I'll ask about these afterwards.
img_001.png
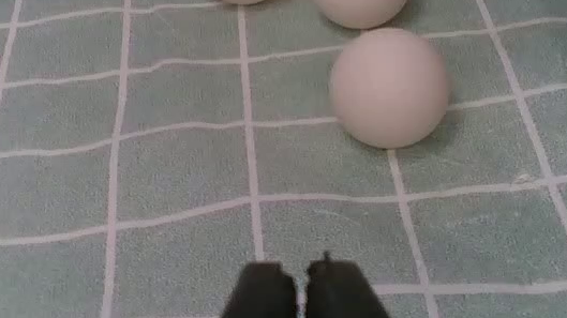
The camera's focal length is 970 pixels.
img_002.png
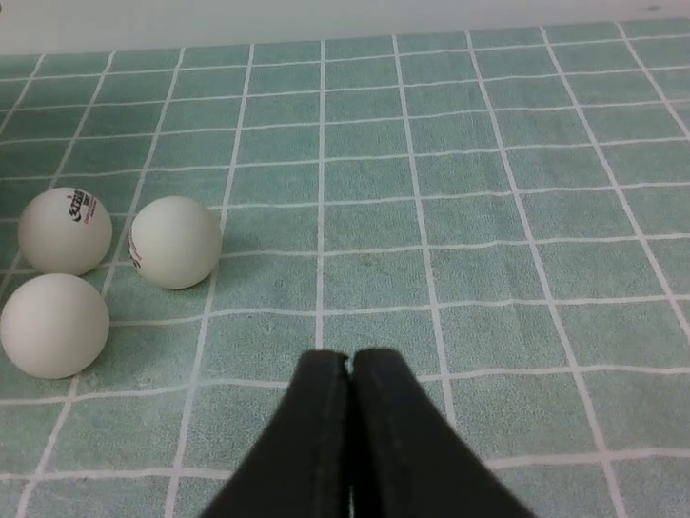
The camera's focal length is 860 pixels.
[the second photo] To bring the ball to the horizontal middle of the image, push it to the right.
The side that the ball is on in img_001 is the right.
